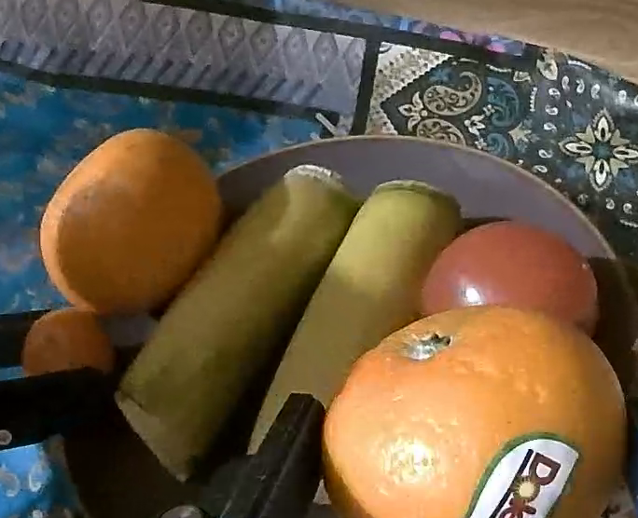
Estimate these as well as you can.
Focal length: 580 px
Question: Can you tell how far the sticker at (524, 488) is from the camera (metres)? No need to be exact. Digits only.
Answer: 0.08

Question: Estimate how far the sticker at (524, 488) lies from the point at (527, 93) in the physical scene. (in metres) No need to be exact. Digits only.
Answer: 0.22

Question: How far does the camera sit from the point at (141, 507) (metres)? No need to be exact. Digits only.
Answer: 0.16

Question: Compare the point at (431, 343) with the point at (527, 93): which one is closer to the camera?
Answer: point at (431, 343)

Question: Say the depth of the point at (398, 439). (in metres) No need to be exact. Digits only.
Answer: 0.09

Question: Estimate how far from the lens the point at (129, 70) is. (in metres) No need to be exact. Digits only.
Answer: 0.27

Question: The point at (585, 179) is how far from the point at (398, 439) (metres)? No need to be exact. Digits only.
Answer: 0.20

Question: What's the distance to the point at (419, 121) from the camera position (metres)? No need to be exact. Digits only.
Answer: 0.27

